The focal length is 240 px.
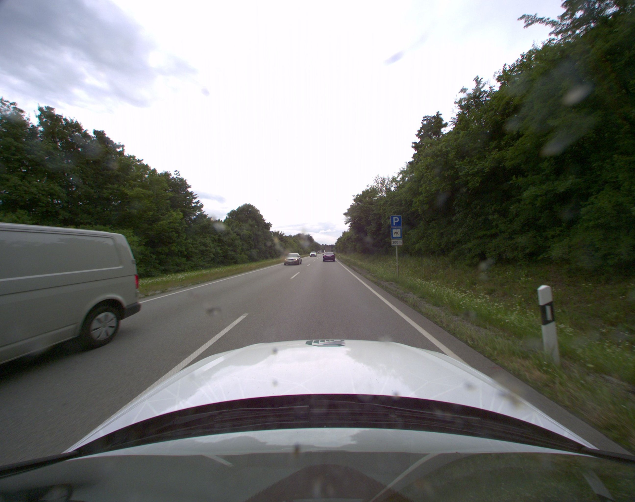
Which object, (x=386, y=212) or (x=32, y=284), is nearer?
(x=32, y=284)

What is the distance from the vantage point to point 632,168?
5.50 meters

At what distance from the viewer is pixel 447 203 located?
15.4 metres

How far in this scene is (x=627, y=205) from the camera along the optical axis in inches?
213

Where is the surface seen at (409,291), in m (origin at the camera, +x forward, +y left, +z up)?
(9.11, -3.35, -1.59)

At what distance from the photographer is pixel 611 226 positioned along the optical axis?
606cm

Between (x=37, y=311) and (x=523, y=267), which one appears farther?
(x=523, y=267)

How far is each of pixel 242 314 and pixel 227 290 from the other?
14.4 ft

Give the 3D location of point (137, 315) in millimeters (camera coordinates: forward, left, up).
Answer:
(4696, 3641, -1293)

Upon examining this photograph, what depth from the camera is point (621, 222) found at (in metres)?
5.83

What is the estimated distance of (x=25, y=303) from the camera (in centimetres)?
294

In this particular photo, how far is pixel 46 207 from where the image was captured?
19849 millimetres

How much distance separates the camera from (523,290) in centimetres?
729

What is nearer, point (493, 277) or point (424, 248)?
point (493, 277)

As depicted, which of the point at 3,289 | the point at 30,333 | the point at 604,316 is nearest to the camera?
the point at 3,289

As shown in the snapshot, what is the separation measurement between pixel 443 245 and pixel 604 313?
8411mm

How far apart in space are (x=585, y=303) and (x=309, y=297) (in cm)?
704

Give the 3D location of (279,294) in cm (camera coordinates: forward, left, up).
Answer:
(852, 153, -160)

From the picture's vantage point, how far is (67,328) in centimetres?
342

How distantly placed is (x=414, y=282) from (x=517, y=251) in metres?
3.65

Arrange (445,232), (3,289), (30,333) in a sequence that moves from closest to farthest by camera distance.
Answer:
(3,289), (30,333), (445,232)

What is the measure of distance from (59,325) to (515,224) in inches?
484

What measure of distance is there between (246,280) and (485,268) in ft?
37.9
